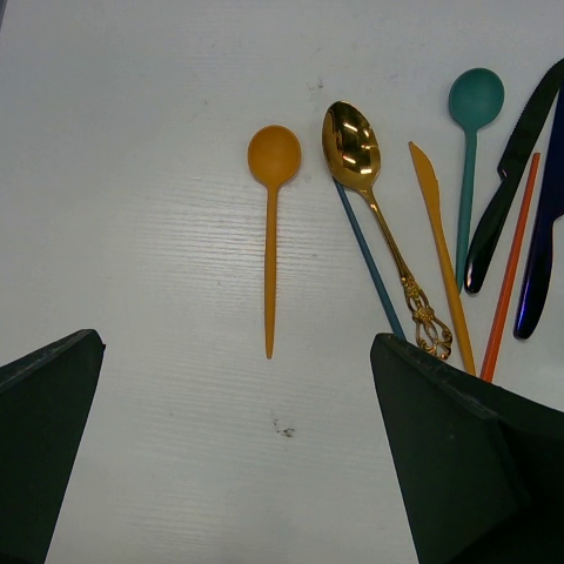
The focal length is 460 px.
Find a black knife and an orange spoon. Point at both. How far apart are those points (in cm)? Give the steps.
Black knife: pixel (522, 147), depth ≈ 35.0 cm
Orange spoon: pixel (273, 155), depth ≈ 35.1 cm
Gap in the image plane ≈ 19.2 cm
Depth gap = 35.1 - 35.0 = 0.1 cm
Total distance = sqrt(gap in the image plane^2 + depth gap^2) = sqrt(19.2^2 + 0.1^2) = 19.2 cm
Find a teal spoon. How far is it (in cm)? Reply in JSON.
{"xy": [475, 99], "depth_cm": 35.0}
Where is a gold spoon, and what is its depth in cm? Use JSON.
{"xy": [350, 135], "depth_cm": 33.7}
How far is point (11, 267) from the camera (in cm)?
36.2
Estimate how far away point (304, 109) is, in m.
0.372
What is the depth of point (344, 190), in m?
0.355
